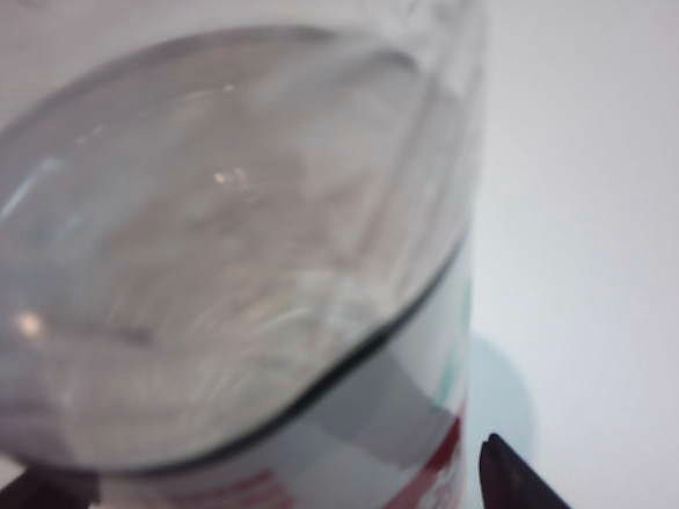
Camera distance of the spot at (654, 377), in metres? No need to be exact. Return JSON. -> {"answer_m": 0.16}
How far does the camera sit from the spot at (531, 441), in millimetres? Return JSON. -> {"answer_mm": 159}
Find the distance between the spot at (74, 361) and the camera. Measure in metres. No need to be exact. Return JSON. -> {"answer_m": 0.21}
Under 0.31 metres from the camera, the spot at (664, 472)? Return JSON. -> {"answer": true}
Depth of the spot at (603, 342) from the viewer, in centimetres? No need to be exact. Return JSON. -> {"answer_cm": 17}
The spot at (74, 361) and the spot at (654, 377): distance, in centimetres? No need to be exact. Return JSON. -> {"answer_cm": 21}
